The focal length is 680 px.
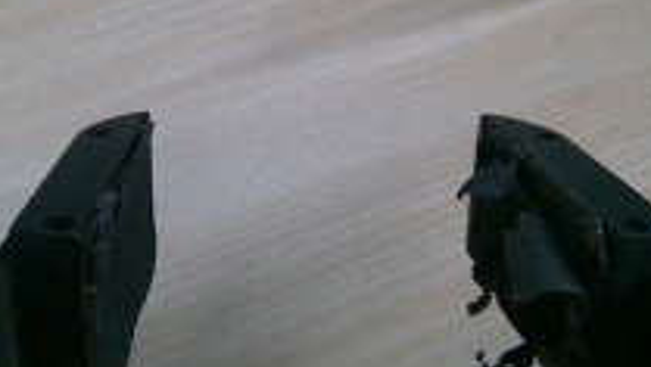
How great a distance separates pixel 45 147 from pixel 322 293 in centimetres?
6.4

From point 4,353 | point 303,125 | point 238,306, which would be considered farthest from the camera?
point 303,125

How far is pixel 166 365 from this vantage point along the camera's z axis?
0.123m

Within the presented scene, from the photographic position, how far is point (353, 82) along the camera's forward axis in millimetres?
162

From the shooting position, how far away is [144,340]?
123 mm

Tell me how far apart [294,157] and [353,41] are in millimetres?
38

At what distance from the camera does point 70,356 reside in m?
0.072

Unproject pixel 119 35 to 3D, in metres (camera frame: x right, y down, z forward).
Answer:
(-0.048, -0.034, 0.151)

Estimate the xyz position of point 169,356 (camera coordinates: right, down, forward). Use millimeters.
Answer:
(-29, 31, 123)

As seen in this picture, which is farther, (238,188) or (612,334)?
(238,188)

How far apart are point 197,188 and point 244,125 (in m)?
0.019

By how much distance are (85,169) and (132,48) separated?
7.6 cm

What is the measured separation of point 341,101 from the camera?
0.159 metres

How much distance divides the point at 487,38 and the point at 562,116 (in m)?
0.028

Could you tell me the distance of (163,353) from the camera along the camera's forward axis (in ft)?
0.405

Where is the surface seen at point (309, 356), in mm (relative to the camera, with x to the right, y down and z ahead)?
(-3, 32, 130)

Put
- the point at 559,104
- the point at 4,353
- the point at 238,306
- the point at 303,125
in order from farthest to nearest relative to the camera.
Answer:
the point at 559,104 > the point at 303,125 > the point at 238,306 > the point at 4,353

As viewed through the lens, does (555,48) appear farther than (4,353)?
Yes

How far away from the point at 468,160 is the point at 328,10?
51 mm

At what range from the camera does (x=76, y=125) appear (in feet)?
0.454

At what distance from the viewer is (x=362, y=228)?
146 millimetres

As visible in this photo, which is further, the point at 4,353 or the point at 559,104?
the point at 559,104

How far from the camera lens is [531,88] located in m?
0.176
